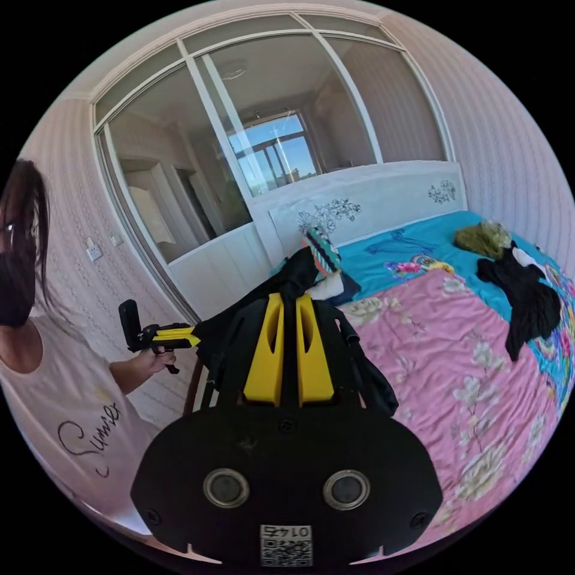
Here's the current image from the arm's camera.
the point at [399, 279] further than 50 centimetres from cam -> yes
Can you see whether the point at [223, 418] or the point at [395, 183] is farther from the camera? -> point at [395, 183]
Looking at this photo, what's the depth of the point at [361, 268]? (in centimeters) -> 97
Please give distance of the point at [395, 183] from the point at [361, 268]. (in centimeters) -> 80
Find the distance between the point at [346, 430] and the camera. (in centimeters) -> 4
